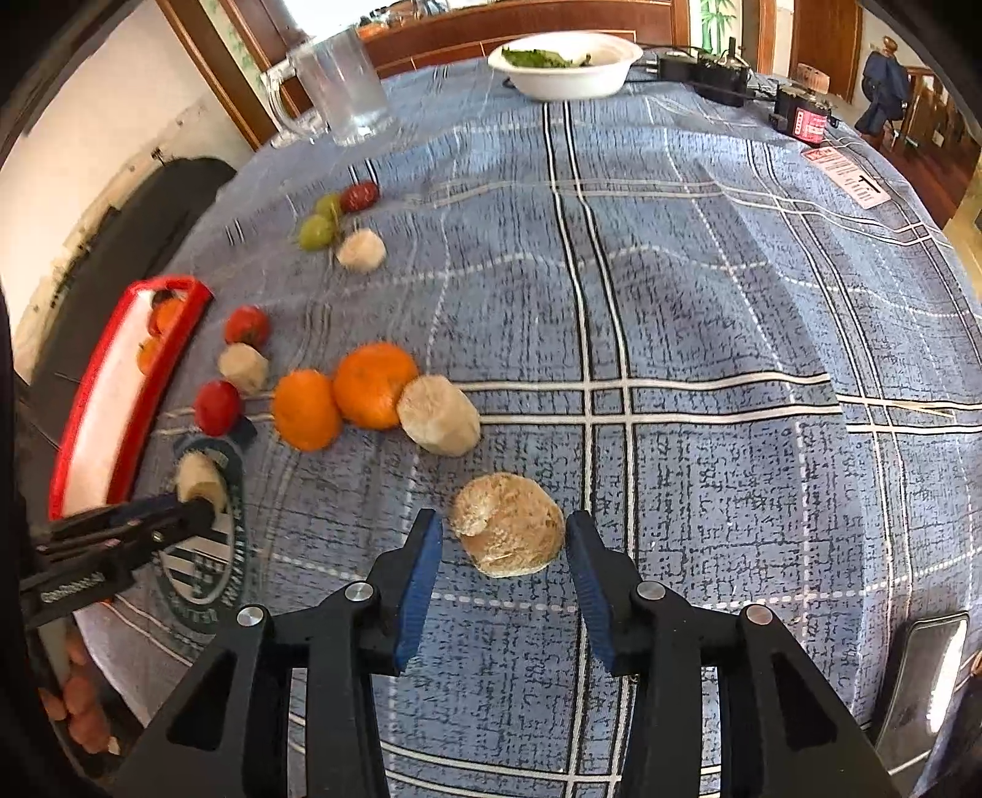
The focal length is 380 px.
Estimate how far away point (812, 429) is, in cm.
10.8
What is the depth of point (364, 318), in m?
0.189
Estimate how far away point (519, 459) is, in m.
0.145
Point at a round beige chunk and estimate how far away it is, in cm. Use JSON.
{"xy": [506, 522], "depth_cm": 10.5}
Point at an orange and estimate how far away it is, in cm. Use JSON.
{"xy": [373, 375], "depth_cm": 14.0}
